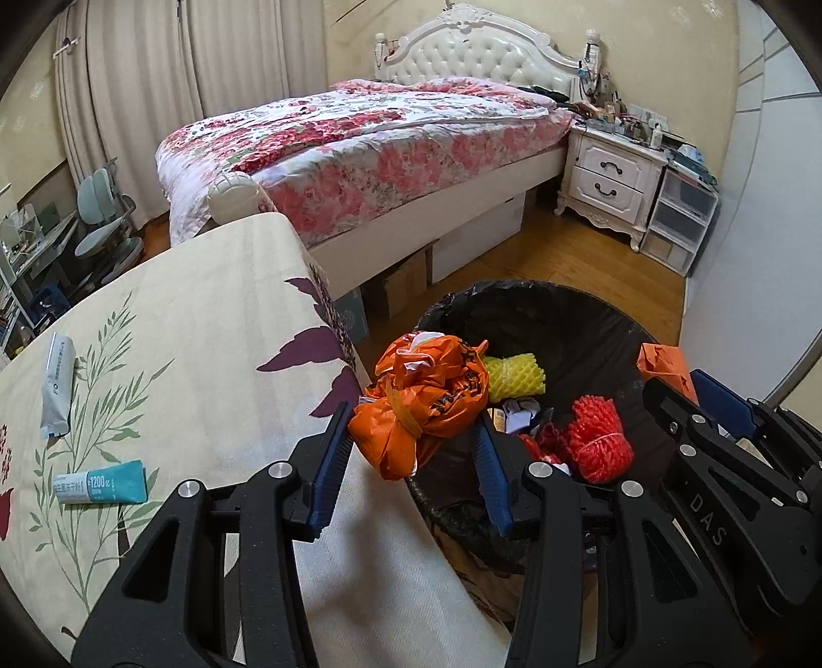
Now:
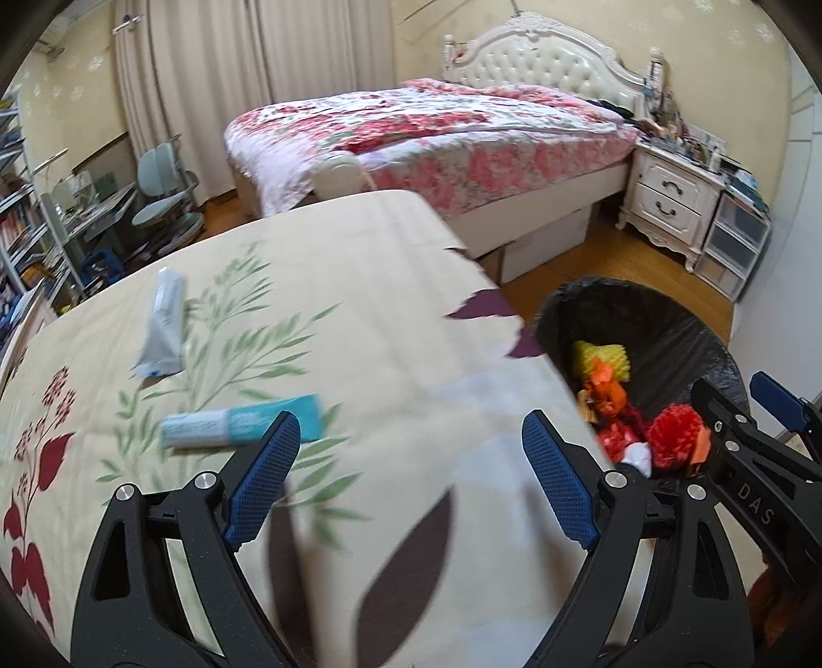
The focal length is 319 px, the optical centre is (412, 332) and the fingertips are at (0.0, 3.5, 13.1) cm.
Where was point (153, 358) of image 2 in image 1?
[48, 421]
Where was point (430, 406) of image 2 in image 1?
[224, 476]
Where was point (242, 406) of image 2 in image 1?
[98, 468]
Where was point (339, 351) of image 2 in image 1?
[164, 413]
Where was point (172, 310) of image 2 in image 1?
[59, 375]
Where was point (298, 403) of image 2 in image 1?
[128, 468]
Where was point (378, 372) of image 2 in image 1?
[187, 437]
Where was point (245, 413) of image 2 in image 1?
[97, 476]
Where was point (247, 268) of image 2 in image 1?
[119, 323]
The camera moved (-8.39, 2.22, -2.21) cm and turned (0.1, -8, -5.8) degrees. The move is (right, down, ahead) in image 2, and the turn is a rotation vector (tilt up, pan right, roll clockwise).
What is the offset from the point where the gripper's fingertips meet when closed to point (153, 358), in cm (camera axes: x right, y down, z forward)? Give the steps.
In image 1: (48, 421)
Lens distortion: too large to triangulate
Depth ~ 16.3 cm
Right of the camera ~ -17.7 cm
Down from the camera ~ 1.8 cm
From the fingertips = (right, down, depth) - fingertips = (-17.7, 1.8, 16.3) - (0.0, 3.5, 13.1) = (-17.7, -1.7, 3.2) cm
Between the fingers? no
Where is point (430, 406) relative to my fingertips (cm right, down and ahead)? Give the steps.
In image 1: (224, 476)
Lens distortion: too large to triangulate
Depth ~ 15.0 cm
Right of the camera = (x - centre x) * depth / focal length = (430 - 412) * 15.0 / 319 = 0.8 cm
Down from the camera = (y - centre y) * depth / focal length = (406 - 332) * 15.0 / 319 = 3.5 cm
From the fingertips = (right, down, depth) - fingertips = (0.8, 3.5, 15.0) - (0.0, 3.5, 13.1) = (0.8, 0.0, 1.9) cm
Between the fingers? no
